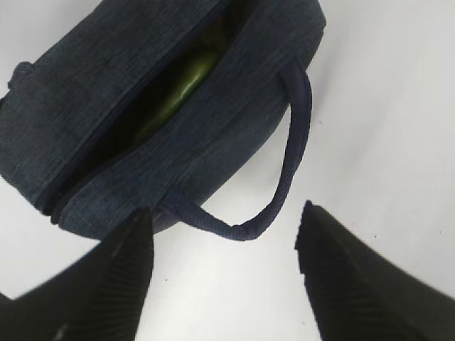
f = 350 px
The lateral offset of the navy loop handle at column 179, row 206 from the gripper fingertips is 25 mm to the left.
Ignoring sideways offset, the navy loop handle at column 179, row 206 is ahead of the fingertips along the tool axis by 68 mm.
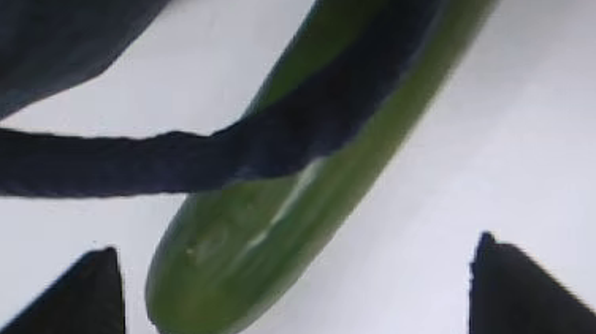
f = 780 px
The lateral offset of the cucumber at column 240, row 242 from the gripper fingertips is 13 mm to the left.
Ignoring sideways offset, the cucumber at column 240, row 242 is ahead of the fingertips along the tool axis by 78 mm.
